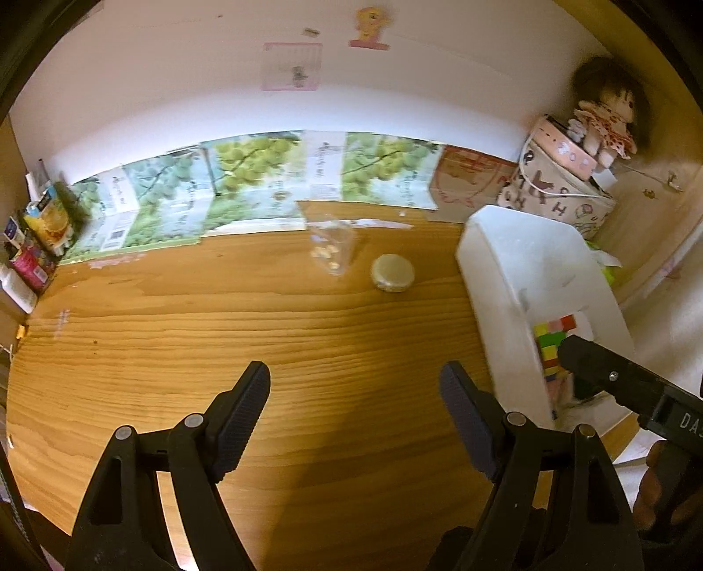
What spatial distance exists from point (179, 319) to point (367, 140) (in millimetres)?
349

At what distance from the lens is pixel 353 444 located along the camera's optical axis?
225 mm

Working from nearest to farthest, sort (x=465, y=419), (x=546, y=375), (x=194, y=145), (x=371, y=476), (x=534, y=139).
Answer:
(x=465, y=419)
(x=371, y=476)
(x=546, y=375)
(x=194, y=145)
(x=534, y=139)

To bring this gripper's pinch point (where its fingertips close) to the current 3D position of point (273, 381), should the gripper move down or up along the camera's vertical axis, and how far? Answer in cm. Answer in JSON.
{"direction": "down", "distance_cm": 5.1}

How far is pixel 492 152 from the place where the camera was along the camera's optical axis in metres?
0.380

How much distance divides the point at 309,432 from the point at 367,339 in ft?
0.379

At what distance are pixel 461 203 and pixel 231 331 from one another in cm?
42.7

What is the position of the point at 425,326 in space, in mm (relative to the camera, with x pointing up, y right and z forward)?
(-37, 86, 304)

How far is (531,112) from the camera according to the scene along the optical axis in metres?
0.301

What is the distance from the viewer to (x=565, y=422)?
9.61 inches

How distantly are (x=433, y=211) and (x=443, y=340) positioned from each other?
0.225 metres

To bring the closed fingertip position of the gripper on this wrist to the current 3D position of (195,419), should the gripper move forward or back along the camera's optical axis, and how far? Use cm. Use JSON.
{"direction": "back", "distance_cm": 6.1}

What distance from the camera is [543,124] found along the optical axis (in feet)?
0.959

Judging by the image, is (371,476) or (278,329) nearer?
(371,476)

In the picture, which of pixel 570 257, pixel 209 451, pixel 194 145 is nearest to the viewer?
pixel 209 451

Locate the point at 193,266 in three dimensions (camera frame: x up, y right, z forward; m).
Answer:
(0.036, -0.208, 0.308)

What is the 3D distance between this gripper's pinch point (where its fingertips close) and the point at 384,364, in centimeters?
15.2

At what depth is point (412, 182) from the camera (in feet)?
1.412

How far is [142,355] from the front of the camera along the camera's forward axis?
235mm

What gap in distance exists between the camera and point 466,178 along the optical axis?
433mm

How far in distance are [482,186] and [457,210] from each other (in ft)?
0.310

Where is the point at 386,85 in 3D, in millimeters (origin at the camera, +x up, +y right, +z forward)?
(278, 46, 279)

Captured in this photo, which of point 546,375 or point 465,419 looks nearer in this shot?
point 465,419

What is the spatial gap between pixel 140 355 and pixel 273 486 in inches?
8.12

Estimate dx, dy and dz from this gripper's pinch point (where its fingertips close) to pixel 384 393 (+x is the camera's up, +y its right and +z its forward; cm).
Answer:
(-6.5, 3.3, 12.6)

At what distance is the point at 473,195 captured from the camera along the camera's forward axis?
0.465m

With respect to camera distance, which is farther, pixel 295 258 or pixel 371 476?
pixel 295 258
